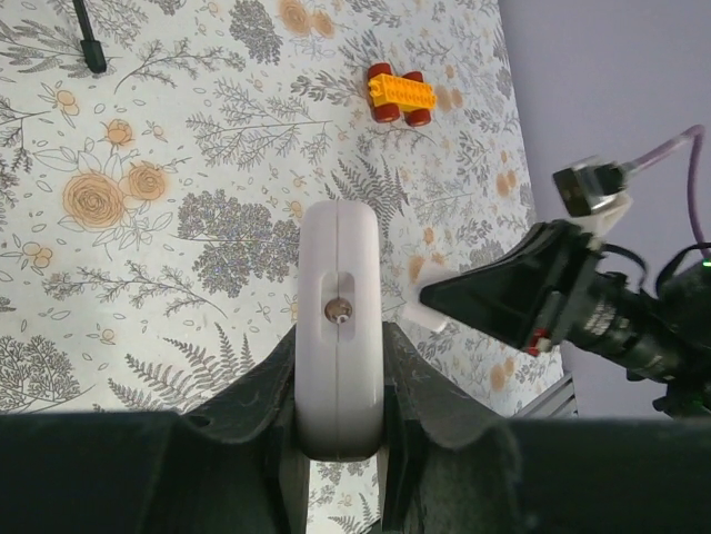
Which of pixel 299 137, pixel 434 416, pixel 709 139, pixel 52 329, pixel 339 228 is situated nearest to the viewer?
pixel 434 416

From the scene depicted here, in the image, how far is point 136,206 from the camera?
35.0 centimetres

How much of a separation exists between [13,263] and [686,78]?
2.810 feet

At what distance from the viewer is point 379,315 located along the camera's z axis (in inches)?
4.02

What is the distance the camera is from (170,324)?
357 mm

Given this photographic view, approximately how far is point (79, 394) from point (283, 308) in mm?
175

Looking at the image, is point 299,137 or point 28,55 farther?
point 299,137

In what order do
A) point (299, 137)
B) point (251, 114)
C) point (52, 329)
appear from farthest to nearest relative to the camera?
point (299, 137), point (251, 114), point (52, 329)

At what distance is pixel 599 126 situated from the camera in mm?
789

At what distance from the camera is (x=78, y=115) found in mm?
330

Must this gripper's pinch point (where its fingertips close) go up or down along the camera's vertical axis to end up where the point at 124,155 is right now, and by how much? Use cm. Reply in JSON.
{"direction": "up", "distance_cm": 10.2}

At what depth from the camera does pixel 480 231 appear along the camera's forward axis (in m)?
0.700

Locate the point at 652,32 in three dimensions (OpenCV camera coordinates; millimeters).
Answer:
(453, -357, 722)

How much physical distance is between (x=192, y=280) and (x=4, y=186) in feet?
0.442

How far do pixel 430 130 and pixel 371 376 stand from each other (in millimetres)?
589

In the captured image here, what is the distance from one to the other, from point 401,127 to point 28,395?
1.550ft

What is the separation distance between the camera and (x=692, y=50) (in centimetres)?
69.1

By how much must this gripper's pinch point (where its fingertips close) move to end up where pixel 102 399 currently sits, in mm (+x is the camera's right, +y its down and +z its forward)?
(-168, 69, 169)

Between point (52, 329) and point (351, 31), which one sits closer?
point (52, 329)

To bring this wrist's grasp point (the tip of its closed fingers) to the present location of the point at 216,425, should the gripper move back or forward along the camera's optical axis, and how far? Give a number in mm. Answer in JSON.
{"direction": "back", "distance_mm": 76}

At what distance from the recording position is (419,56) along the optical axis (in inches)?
25.44

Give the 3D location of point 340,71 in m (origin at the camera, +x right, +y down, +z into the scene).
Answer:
(-0.017, -0.215, 0.528)

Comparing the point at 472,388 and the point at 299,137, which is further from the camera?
the point at 472,388

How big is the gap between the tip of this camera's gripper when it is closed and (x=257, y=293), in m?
0.279

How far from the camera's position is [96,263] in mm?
326

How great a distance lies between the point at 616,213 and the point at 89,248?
0.381 meters

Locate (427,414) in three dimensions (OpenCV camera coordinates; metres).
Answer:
(0.012, 0.025, 0.081)
